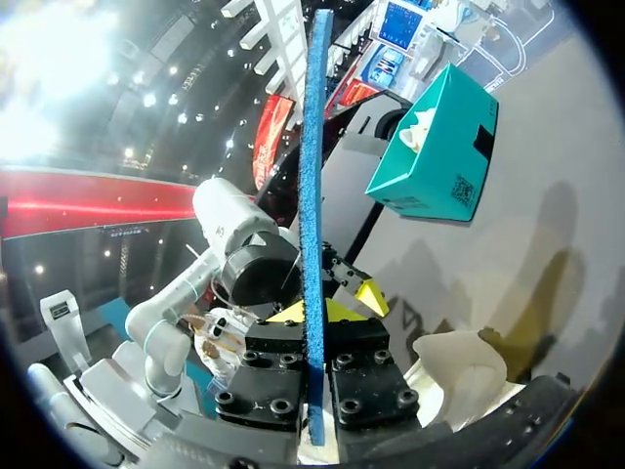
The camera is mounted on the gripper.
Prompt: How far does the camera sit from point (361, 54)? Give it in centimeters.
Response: roughly 552.7 centimeters

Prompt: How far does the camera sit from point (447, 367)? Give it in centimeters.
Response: roughly 9.1 centimeters

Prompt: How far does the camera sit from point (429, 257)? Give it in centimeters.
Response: roughly 36.8 centimeters

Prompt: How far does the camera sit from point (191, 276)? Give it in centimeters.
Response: roughly 51.9 centimeters

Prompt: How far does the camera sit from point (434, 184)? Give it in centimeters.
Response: roughly 27.7 centimeters

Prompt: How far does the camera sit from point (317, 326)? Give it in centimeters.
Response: roughly 7.0 centimeters

